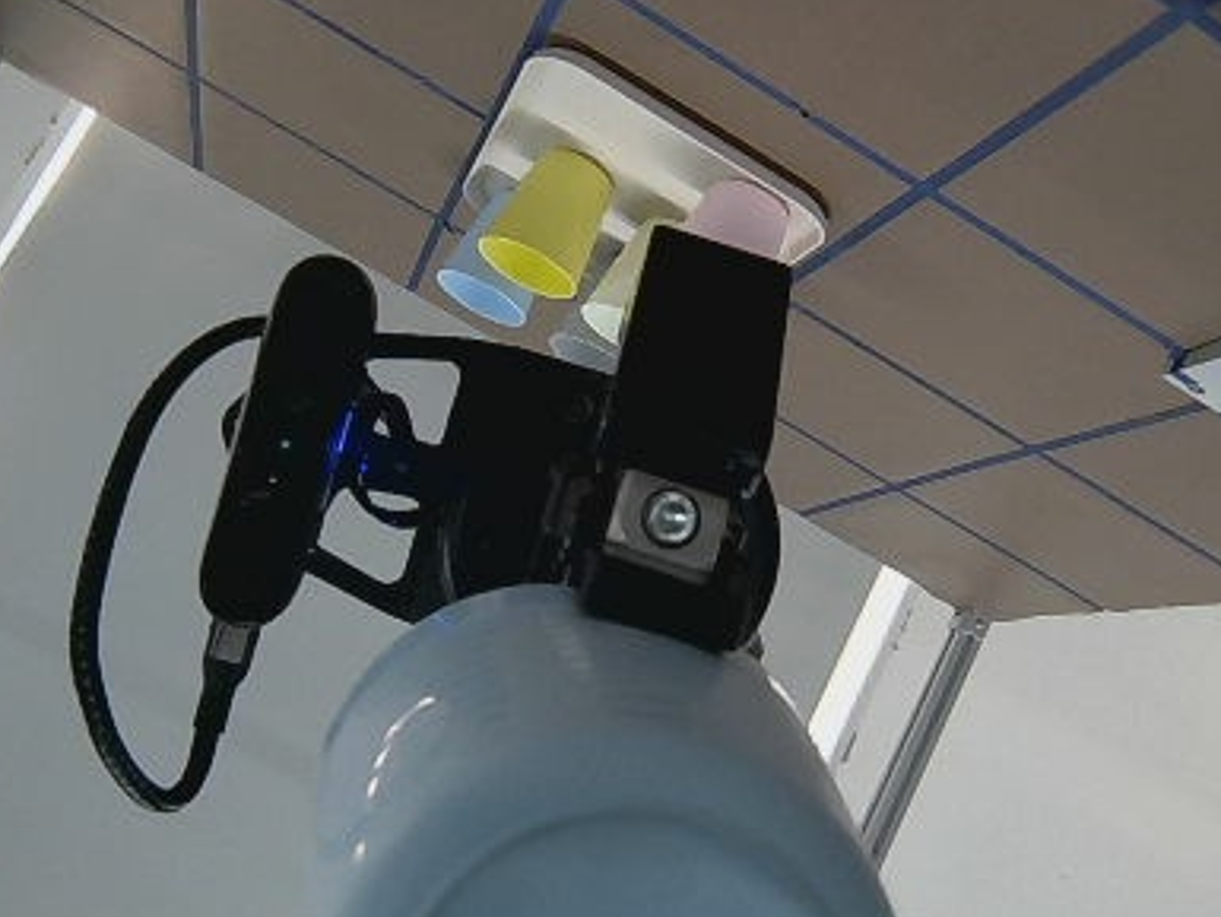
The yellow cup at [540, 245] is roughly 6 centimetres across.
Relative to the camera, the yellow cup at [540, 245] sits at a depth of 102 centimetres.
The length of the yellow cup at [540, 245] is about 10 centimetres.
